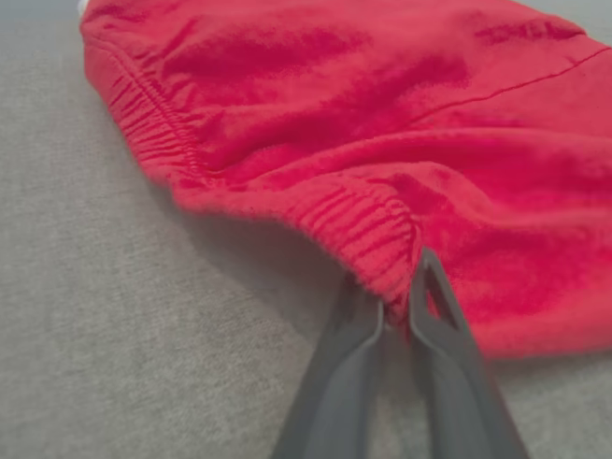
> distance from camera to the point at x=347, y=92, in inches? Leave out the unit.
6.0
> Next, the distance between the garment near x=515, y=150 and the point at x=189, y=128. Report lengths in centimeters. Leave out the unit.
10.6
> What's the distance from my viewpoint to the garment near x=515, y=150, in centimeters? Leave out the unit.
14.5
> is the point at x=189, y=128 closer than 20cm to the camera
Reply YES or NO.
YES
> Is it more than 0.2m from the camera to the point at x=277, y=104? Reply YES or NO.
NO
